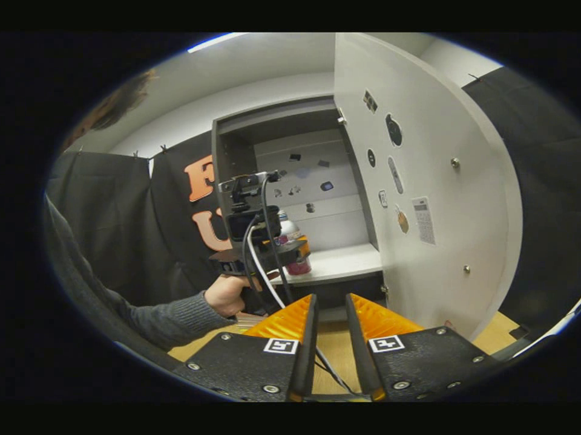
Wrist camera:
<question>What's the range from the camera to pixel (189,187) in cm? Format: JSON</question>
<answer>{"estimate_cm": 124}</answer>
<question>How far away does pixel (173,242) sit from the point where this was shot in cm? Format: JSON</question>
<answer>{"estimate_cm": 122}</answer>
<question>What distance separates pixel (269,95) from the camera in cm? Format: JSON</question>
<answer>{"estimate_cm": 130}</answer>
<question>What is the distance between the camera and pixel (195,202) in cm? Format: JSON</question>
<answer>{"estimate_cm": 123}</answer>
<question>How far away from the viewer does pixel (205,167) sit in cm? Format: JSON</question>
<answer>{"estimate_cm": 120}</answer>
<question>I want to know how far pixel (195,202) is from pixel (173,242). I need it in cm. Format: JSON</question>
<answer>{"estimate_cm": 35}</answer>
